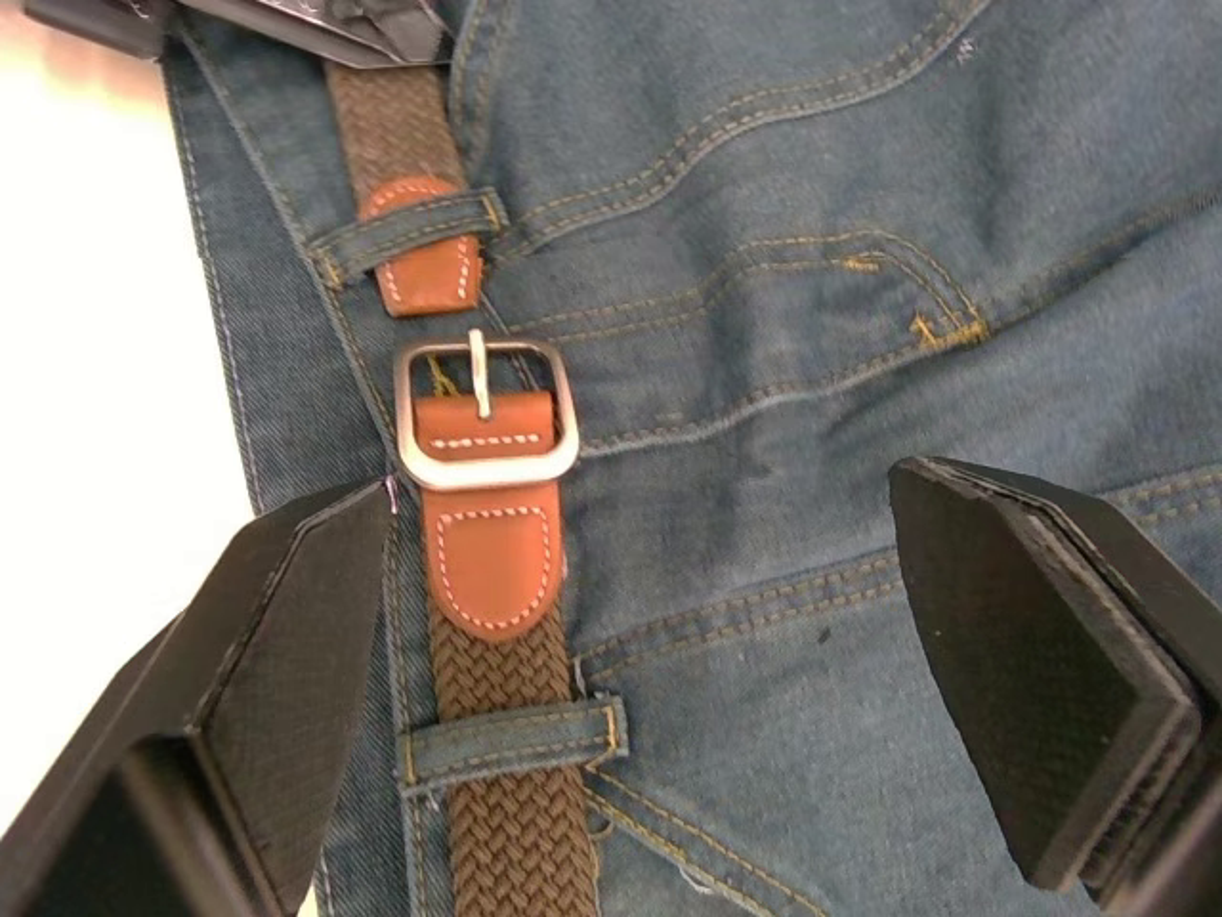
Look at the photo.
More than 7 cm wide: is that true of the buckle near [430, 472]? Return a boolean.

False

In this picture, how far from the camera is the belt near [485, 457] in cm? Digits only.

16.3

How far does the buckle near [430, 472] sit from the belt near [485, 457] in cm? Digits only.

1.3

